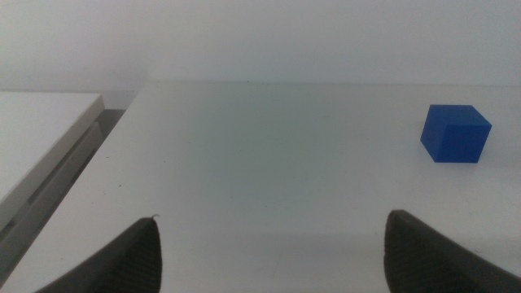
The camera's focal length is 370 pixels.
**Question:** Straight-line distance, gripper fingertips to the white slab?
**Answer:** 43.5 cm

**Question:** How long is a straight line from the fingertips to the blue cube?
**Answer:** 35.7 cm

